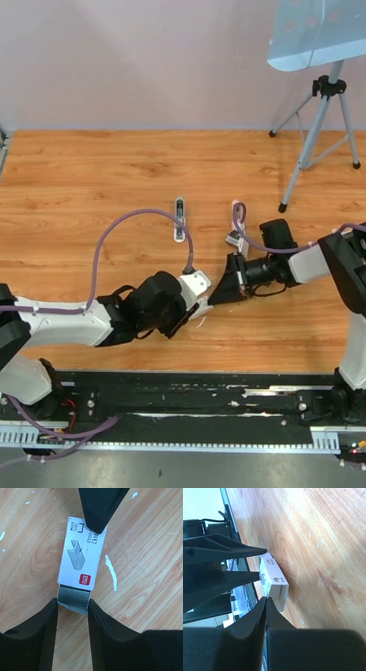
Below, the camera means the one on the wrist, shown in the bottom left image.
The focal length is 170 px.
Guess how far the white box at 82,553 is from the lens. Roughly is fine.
13 centimeters from the camera.
how far is the staples at 73,596 away from the gripper tips
Roughly is fine.
Around 1 centimeter, I'd say.
